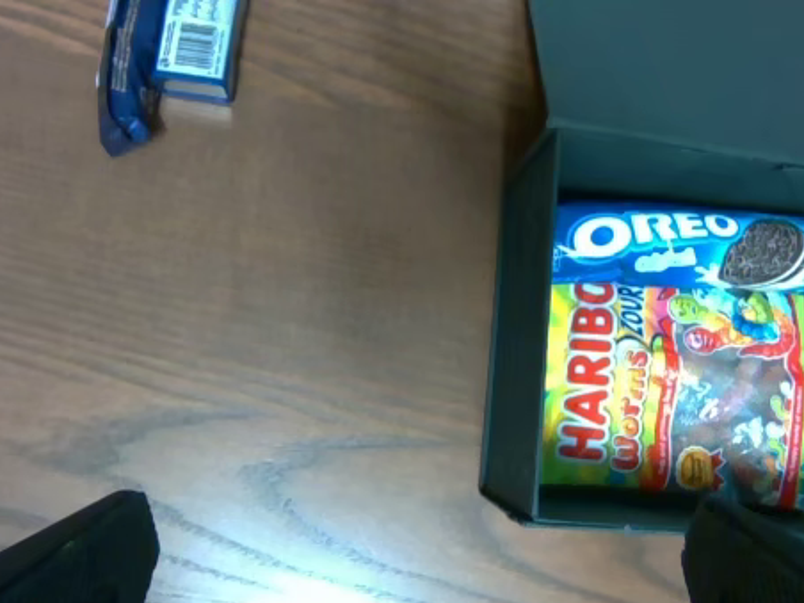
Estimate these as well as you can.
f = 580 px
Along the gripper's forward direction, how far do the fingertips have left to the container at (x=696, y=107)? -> About 23.9 cm along the axis.
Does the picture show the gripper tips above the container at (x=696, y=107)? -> No.
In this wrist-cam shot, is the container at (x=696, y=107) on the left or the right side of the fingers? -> Right, that's it.
